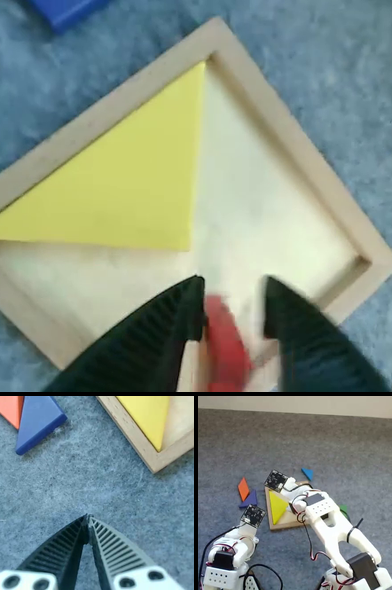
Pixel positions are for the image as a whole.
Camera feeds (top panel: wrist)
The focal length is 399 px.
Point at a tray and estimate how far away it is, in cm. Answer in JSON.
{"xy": [296, 150], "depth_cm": 15.4}
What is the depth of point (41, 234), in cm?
12.8
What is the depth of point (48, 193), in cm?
12.8
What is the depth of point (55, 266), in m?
0.132
